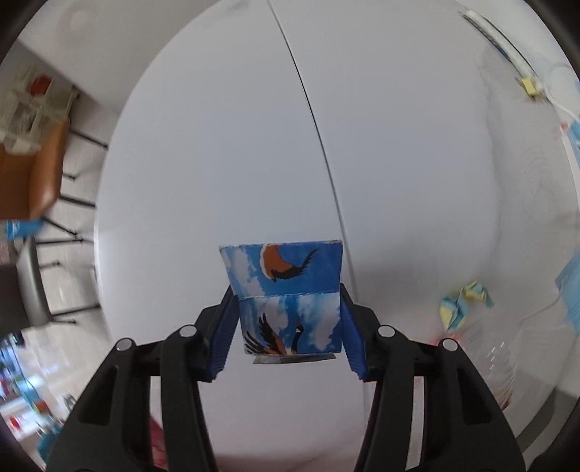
Point (171,329) closer than 40 centimeters to the lens?
(A) Yes
(B) No
(A)
farther from camera: point (151,153) than point (232,306)?
(A) Yes
(B) No
(A)
Give the 3D distance separating point (259,189) and point (232,306).
(A) 10 centimeters
(B) 5 centimeters
(C) 3 centimeters
(D) 18 centimeters
(A)
